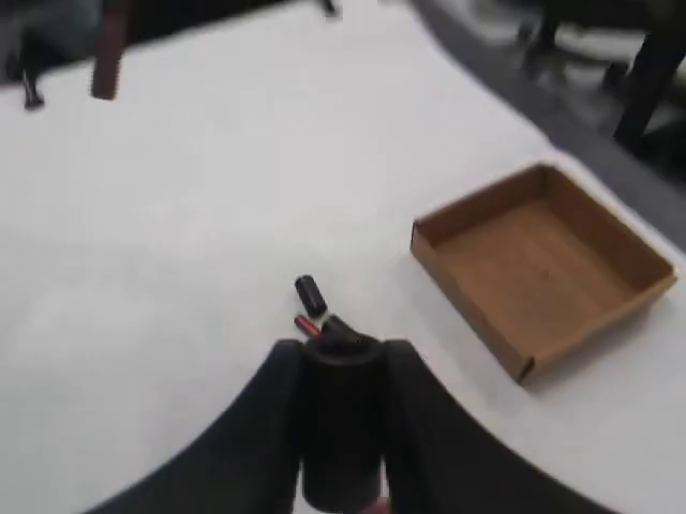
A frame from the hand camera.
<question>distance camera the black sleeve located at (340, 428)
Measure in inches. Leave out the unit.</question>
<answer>4.0</answer>
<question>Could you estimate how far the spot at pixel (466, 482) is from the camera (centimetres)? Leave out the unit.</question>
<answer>6.7</answer>
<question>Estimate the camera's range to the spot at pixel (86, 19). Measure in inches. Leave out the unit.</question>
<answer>43.9</answer>
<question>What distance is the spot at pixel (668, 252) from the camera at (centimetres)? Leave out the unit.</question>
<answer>49.6</answer>
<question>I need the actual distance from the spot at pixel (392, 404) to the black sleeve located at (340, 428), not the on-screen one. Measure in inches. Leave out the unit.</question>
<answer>0.5</answer>
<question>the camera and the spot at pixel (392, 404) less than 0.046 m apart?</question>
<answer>No.</answer>
